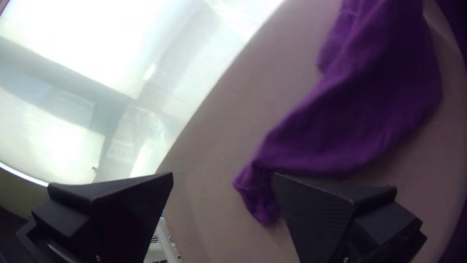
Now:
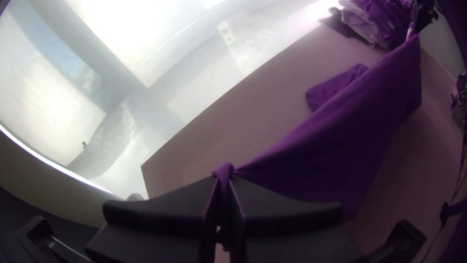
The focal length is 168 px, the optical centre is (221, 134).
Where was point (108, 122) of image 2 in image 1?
[113, 142]
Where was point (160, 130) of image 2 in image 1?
[165, 136]
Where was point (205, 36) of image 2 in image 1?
[177, 25]
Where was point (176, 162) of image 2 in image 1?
[180, 171]
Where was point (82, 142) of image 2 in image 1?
[92, 168]
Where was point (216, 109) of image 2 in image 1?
[210, 102]
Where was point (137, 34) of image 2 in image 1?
[105, 50]
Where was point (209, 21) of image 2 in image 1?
[177, 8]
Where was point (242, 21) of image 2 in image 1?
out of view
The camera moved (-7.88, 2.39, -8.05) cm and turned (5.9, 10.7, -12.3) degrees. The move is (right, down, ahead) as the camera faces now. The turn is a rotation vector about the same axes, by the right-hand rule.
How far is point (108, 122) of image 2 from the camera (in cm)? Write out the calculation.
Match in image 1: (113, 142)
Lens distortion: too large to triangulate
Estimated depth ≈ 49.9 cm
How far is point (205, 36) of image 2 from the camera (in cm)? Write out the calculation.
Match in image 1: (177, 25)
Lens distortion: too large to triangulate
Estimated depth ≈ 48.1 cm
